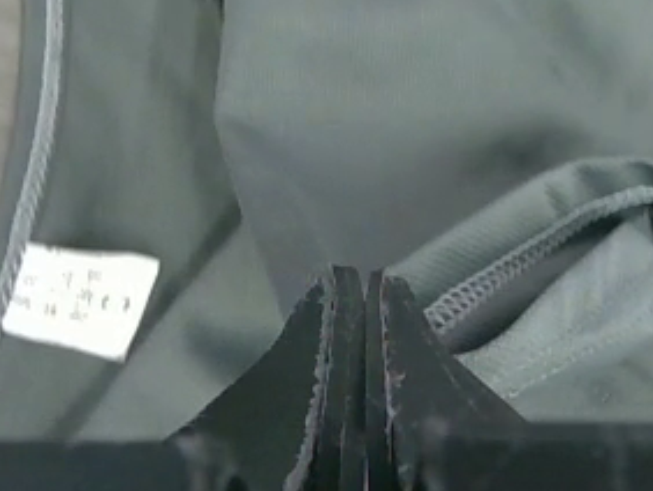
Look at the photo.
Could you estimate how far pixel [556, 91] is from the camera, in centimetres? From the viewpoint of this photo, pixel [556, 91] is 24.7 cm away.
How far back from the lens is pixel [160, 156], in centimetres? Pixel [160, 156] lies at roughly 22.4 cm from the camera.
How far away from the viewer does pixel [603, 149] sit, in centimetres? Pixel [603, 149] is at a depth of 25.1 cm.
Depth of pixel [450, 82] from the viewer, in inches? The z-distance from the camera to pixel [450, 82] is 9.4 in.
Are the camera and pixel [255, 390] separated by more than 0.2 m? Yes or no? no
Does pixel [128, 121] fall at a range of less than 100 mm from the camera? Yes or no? no
